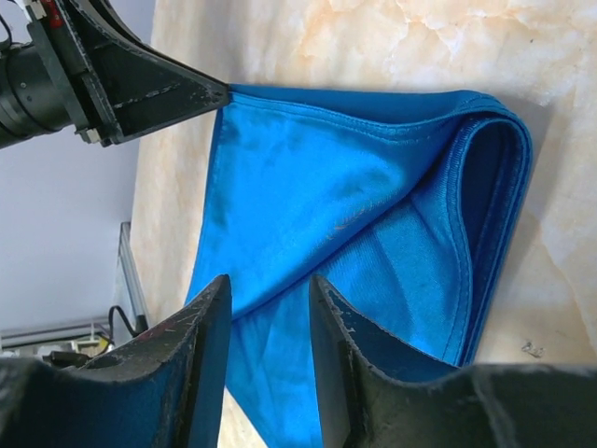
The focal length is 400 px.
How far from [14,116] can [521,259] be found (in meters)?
0.315

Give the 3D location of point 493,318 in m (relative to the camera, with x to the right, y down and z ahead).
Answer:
(0.068, 0.033, 0.142)

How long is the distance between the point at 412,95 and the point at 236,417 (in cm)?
29.9

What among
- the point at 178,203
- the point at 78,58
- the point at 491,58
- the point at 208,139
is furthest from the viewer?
the point at 178,203

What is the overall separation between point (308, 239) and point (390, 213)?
0.057m

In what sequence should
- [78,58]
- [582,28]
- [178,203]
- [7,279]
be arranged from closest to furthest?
[582,28] → [78,58] → [178,203] → [7,279]

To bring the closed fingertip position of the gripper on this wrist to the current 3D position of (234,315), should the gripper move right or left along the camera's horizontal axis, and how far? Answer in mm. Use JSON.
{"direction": "left", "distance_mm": 38}

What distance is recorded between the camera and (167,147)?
479mm

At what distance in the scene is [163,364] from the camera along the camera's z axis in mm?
69

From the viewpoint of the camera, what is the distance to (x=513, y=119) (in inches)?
4.79

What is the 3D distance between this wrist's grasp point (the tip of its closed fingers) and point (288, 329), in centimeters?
11.6

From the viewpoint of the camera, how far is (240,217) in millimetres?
300

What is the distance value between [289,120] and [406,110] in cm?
9.1

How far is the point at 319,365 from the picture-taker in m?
0.112

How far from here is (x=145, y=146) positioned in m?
0.572

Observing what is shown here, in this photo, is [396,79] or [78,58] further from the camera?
[78,58]

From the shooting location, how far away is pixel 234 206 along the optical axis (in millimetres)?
308

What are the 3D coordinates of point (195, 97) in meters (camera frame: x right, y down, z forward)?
(-0.075, -0.091, 0.288)

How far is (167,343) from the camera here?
83 millimetres

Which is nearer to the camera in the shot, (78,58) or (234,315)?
(78,58)

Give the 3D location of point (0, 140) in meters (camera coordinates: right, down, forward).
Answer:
(-0.219, -0.061, 0.284)

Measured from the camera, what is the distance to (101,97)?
0.878 feet

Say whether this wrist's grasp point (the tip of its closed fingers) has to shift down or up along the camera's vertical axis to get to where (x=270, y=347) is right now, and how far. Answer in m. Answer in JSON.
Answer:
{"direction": "down", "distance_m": 0.062}

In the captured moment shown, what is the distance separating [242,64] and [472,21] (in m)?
0.193

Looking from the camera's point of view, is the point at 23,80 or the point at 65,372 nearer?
the point at 65,372

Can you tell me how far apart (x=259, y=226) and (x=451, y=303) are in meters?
0.153

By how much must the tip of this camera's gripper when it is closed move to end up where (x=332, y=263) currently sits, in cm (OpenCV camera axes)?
(2.8, -0.1, 6.2)
